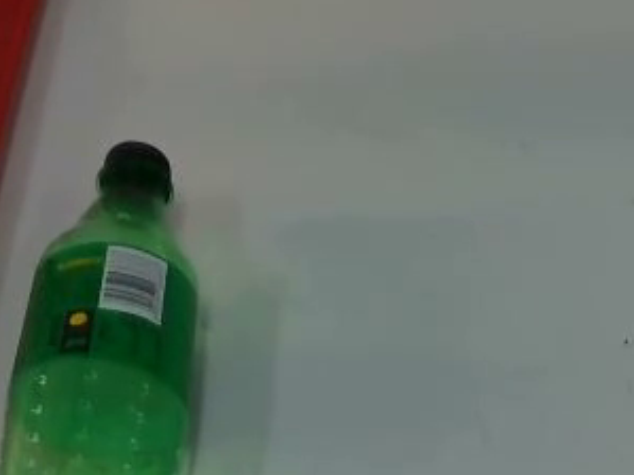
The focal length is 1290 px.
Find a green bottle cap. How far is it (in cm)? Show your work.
Position in the image: (138, 166)
Edges: (104, 163), (169, 174)
Size in the image = sqrt((169 - 104)**2 + (174 - 163)**2) = 66 px
Actual size ~ 2.7 cm
Depth = focal length * actual size / size in the image = 1290 * 2.7 / 66 = 52.8 cm
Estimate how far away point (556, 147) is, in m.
0.616
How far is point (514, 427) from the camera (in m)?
0.506
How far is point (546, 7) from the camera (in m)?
0.690
